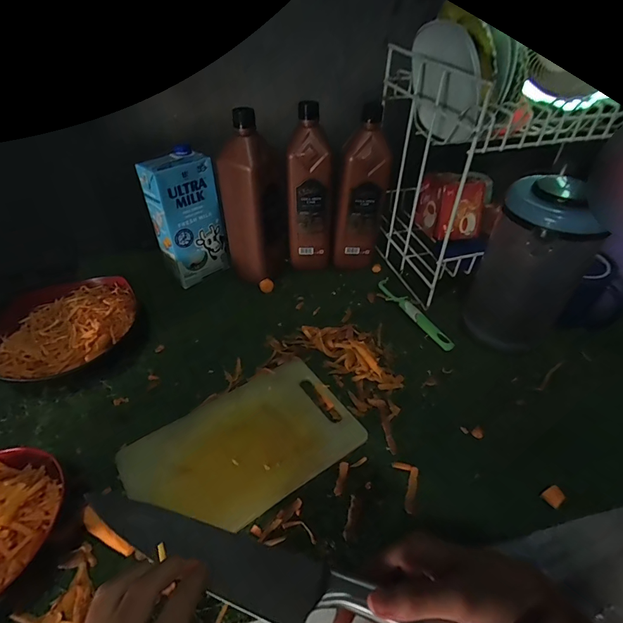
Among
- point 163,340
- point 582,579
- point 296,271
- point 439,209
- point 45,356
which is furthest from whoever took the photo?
point 582,579

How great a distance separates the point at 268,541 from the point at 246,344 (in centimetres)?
26.7

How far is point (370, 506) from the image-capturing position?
38.6cm

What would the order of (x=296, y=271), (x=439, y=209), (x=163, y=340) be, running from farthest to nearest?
(x=296, y=271) → (x=439, y=209) → (x=163, y=340)

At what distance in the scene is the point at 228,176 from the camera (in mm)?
559

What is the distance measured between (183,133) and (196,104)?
0.333 feet

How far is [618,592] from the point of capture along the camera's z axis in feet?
2.985

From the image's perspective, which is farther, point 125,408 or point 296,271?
point 296,271

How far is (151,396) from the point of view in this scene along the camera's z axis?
0.490 meters

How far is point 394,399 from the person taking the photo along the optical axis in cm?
48.5

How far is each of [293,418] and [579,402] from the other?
37.7 cm

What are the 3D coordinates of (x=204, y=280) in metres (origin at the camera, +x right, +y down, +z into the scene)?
(-0.189, -0.055, 0.677)

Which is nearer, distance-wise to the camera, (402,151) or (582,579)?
(402,151)

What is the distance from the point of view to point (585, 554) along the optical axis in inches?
36.38

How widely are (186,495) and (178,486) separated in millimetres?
13

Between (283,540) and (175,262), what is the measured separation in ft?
1.449

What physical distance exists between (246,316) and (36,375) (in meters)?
0.279

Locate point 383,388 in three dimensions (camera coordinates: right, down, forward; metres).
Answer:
(0.094, 0.100, 0.499)

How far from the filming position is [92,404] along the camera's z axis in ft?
1.585

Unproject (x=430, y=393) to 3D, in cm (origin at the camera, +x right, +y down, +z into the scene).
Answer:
(15.4, 10.6, 49.7)

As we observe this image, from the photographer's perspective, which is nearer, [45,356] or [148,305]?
[45,356]

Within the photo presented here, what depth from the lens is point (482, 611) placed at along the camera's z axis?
0.786ft

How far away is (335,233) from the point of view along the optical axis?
658 millimetres
